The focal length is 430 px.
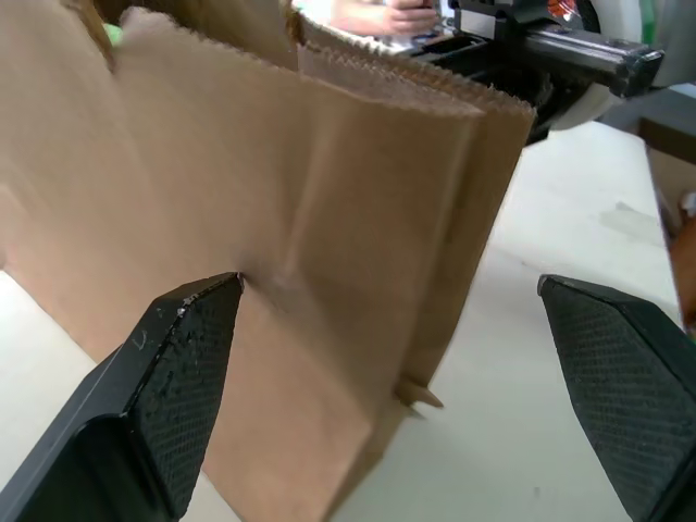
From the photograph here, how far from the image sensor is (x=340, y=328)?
9.4cm

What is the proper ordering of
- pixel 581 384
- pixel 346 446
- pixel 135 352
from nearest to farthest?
pixel 135 352, pixel 581 384, pixel 346 446

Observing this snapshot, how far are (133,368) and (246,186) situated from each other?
0.137 feet

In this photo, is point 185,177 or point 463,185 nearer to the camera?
point 463,185

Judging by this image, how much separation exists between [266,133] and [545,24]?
107 millimetres

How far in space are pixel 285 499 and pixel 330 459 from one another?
0.03 metres

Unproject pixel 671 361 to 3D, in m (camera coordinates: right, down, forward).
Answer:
(0.047, 0.014, 0.061)

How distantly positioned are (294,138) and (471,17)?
0.10 metres

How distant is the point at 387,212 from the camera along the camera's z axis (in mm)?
75

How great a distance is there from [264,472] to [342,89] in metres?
0.11

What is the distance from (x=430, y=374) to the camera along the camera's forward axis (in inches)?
4.22

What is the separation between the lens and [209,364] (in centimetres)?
7.9

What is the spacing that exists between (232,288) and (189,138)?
0.03 m

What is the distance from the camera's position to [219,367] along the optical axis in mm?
83

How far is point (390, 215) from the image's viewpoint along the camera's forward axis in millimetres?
75

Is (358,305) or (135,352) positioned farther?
(358,305)

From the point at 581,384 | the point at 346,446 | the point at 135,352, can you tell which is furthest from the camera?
the point at 346,446

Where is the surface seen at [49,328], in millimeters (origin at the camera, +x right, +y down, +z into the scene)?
(-131, 29, 187)

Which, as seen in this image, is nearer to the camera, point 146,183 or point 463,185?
point 463,185

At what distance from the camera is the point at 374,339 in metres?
0.09

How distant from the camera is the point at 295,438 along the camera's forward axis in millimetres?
119

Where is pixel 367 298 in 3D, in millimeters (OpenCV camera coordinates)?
(4, 7, 87)

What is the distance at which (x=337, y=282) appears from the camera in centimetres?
8.8
